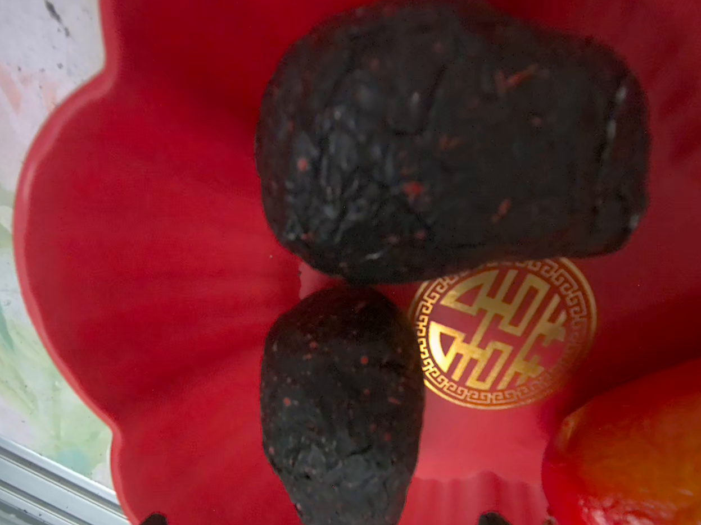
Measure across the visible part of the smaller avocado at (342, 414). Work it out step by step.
Actual size ≈ 4.2 cm
Edge pixels: (261, 414), (423, 414)
Apparent size = 423 − 261 = 162 px
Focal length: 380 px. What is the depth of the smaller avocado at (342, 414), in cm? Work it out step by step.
Distance = focal length × actual size / apparent size = 380 × 4.2 / 162 = 9.9 cm
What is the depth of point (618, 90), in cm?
6.1
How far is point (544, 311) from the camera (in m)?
0.12
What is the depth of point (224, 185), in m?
0.10
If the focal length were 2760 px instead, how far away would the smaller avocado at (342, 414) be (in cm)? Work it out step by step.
Distance = focal length × actual size / apparent size = 2760 × 4.2 / 162 = 71.6 cm
